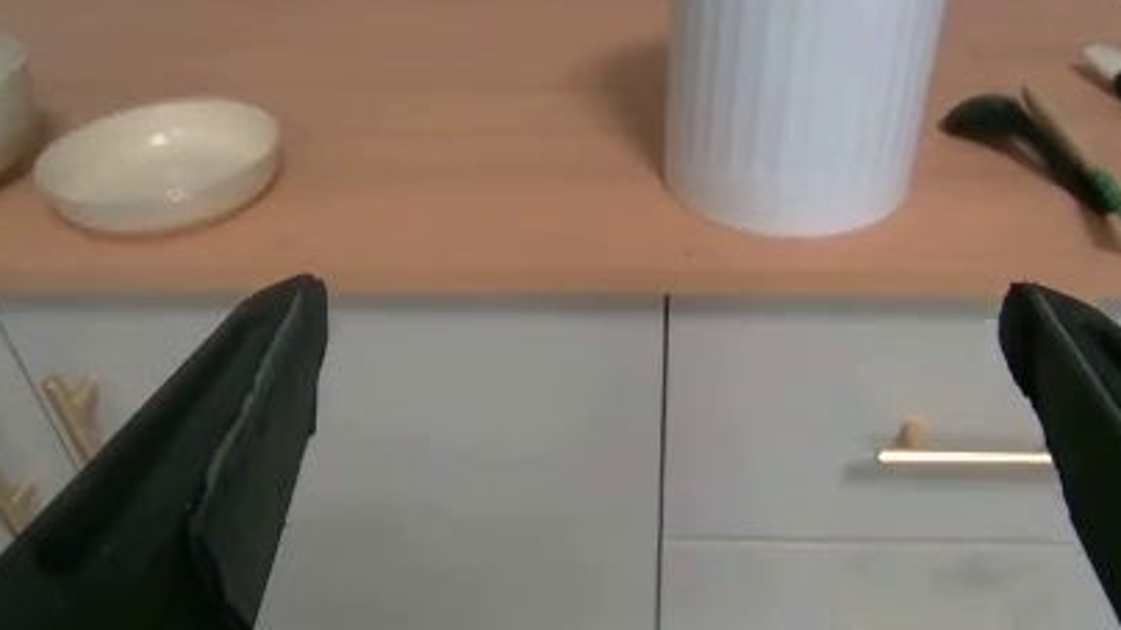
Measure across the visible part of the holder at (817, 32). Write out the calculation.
Physical size ≈ 12.9 cm
Opposite edges: (672, 26), (938, 37)
Size in pixels = √((938 - 672)² + (37 - 26)²) = 266 px
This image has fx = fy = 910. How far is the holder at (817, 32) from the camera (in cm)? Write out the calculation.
Depth = focal length × physical size / size in pixels = 910 × 12.9 / 266 = 44.1 cm
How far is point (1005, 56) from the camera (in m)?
0.687
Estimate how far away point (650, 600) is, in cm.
66.1
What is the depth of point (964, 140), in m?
0.572
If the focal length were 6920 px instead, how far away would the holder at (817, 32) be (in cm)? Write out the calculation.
Depth = focal length × physical size / size in pixels = 6920 × 12.9 / 266 = 335.6 cm
